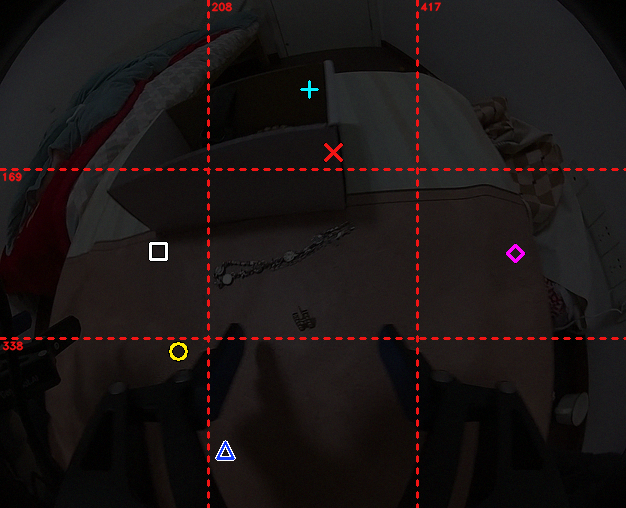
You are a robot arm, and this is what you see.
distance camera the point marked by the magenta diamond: The estimated depth of the point marked by the magenta diamond from the camera is 127 mm.
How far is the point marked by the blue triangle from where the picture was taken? The point marked by the blue triangle lies at roughly 110 mm from the camera.
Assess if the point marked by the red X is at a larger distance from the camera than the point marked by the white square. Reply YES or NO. NO
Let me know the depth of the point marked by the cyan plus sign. From the look of it, the point marked by the cyan plus sign is 179 mm from the camera.
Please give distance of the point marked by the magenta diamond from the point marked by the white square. The Euclidean distance from the point marked by the magenta diamond to the point marked by the white square measures 289 mm.
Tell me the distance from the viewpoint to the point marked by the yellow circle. From the viewpoint of this photo, the point marked by the yellow circle is 143 mm away.
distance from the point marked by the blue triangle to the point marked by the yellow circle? A string stretched from the point marked by the blue triangle to the point marked by the yellow circle would measure 75 mm.
